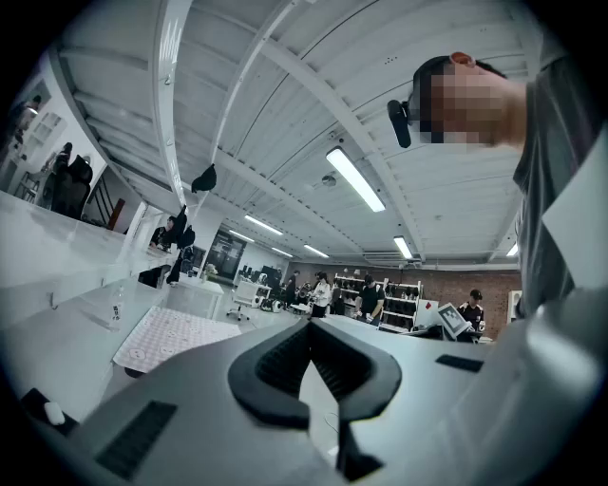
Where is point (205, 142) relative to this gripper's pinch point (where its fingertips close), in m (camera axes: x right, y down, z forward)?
(-0.700, -0.762, 0.650)

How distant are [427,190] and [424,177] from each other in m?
0.278

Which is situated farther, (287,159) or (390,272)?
(390,272)

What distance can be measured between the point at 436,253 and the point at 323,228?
128.21 inches

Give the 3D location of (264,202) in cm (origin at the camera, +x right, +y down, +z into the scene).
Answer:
(-100.2, -103.1, 340.8)

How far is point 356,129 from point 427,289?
417.1 cm

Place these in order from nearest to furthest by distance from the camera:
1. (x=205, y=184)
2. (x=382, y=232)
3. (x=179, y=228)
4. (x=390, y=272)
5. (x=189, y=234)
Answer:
1. (x=179, y=228)
2. (x=205, y=184)
3. (x=189, y=234)
4. (x=382, y=232)
5. (x=390, y=272)

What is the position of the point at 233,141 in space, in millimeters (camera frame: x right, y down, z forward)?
(-1151, -1644, 1877)

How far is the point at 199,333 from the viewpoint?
28.39 inches

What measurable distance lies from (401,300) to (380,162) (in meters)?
3.444

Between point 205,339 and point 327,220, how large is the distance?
3194 mm

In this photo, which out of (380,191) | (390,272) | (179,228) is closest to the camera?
(179,228)

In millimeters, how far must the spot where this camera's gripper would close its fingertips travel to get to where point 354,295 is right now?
4631

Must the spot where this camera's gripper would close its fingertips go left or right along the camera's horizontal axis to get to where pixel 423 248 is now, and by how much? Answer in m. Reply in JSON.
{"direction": "right", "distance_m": 3.070}

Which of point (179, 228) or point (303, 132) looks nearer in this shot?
point (179, 228)

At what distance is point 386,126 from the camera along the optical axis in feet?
3.829

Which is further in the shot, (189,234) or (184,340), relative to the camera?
(189,234)

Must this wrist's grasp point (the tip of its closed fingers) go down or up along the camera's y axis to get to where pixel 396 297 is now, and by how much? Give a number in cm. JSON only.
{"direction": "down", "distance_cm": 140.1}

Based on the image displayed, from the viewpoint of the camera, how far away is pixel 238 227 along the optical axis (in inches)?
166.00

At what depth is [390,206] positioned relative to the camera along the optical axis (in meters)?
2.286

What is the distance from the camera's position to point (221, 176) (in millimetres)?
2750

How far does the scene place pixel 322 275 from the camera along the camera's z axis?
326.7 cm

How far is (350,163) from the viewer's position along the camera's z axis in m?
1.423

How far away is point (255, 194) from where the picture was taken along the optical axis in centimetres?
315.2

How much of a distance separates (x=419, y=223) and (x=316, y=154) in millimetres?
2347

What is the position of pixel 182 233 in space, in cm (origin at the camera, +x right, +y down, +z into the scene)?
(-82.8, -7.6, 80.2)

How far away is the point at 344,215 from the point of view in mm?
3030
